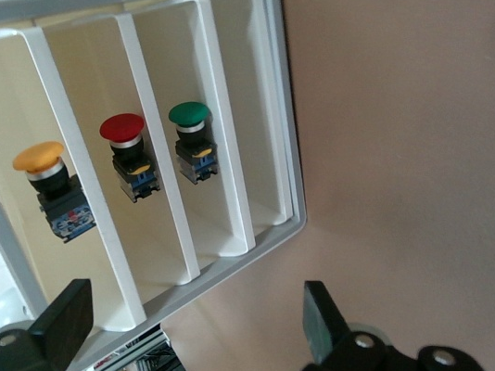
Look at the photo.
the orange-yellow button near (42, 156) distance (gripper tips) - 17.8 centimetres
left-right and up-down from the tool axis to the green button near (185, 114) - left 2.3 centimetres and up 9.4 centimetres
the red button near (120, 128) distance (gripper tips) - 18.9 centimetres
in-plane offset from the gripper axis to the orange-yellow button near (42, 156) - left 12.5 centimetres and up 5.9 centimetres
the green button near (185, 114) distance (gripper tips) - 21.2 centimetres
